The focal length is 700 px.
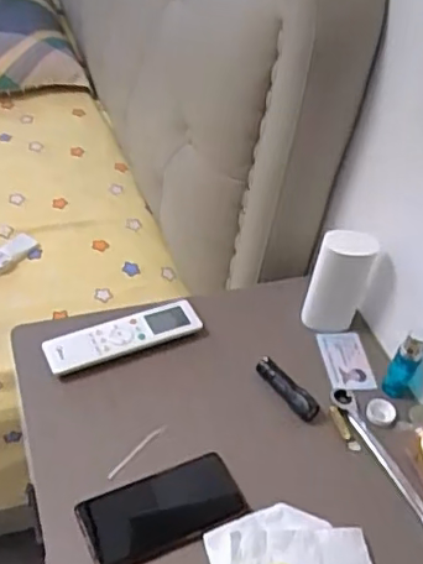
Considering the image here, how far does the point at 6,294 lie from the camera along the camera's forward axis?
45.48 inches

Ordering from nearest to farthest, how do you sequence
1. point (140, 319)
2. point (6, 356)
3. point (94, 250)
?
point (140, 319), point (6, 356), point (94, 250)

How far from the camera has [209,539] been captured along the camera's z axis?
27.34 inches

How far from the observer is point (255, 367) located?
2.760 feet

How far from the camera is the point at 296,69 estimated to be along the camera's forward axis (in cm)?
84.9

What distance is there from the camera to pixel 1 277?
117.8cm

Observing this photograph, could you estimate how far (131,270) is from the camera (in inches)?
47.71

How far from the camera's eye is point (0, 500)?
1179mm

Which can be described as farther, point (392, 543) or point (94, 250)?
point (94, 250)

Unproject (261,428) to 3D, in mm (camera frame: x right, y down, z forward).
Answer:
(55, 163, 795)

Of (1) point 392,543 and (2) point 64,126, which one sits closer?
(1) point 392,543

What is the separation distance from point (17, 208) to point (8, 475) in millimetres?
475

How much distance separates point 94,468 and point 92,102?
94.4 cm

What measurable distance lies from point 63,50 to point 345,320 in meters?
0.928

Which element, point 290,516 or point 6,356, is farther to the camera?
point 6,356

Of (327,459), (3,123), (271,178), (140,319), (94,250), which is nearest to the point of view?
(327,459)

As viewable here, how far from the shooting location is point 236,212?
101.8 cm

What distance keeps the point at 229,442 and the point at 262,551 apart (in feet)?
0.408

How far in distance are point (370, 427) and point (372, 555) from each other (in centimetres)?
15.3

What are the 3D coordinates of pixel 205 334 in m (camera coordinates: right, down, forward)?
(-0.008, 0.064, 0.873)

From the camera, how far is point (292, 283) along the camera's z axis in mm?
951

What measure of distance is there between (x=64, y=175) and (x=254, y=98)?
55.3 centimetres

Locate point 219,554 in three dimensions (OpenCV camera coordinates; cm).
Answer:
(0.7, 25.9, 68.2)
